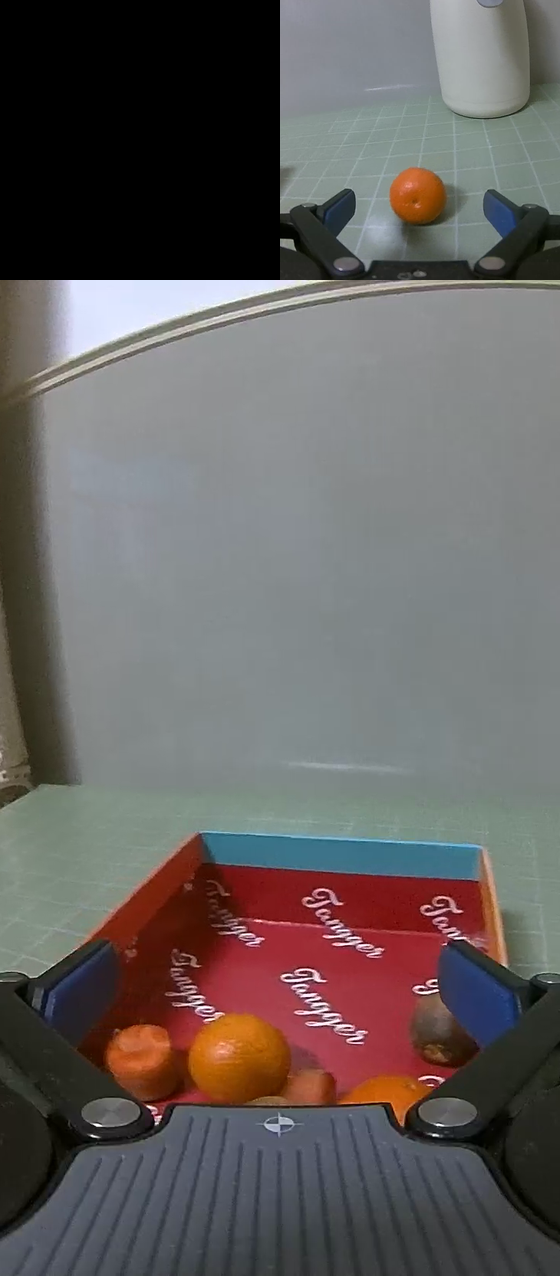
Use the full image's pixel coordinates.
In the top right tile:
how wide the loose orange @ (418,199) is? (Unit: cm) 4.1 cm.
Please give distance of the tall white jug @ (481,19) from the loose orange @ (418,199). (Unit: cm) 20.1 cm.
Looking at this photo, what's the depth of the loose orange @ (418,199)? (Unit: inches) 6.5 in.
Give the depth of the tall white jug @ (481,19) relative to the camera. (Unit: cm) 24.4 cm.
